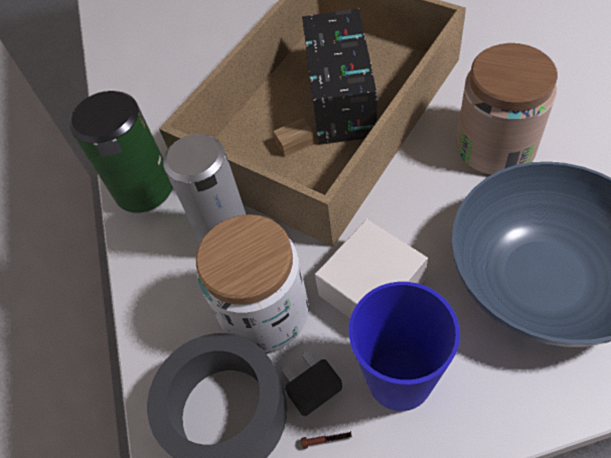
Operator: does the camera sit more than 320 mm from the block at (294,137)
Yes or no?
Robot: yes
Operator: From the camera's point of view, is the box at (340,75) or the charger at (312,385) farther away?
Robot: the box
Operator: Say whether the spot at pixel (468,82) sits closer to the lens than the spot at pixel (240,283) does. Yes or no?
Robot: no
Operator: Tell me the distance from the viewpoint to the spot at pixel (378,2).
Robot: 723 mm
Operator: How far back from the lens is the jar at (505,107)?
Robot: 552 mm
Operator: Distance from camera to the spot at pixel (292,360): does it exceed 400 mm? Yes or no?
Robot: yes
Operator: When you look at this photo, can you tell me which of the two, the spot at pixel (415,402) or the spot at pixel (318,101), is positioned farther away from the camera that took it?
Robot: the spot at pixel (318,101)
Operator: Judge whether the spot at pixel (528,221) lies more than 960 mm away from the camera. Yes or no?
Robot: no
